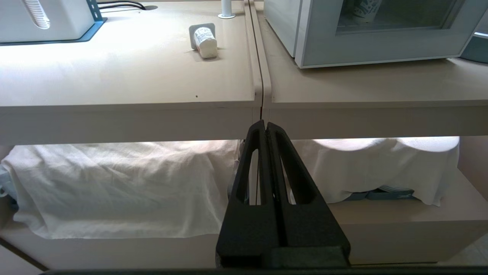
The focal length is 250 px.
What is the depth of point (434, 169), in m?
0.731
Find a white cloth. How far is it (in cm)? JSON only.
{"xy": [143, 189], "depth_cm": 77.3}
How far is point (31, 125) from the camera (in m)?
0.476
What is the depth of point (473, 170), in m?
0.916
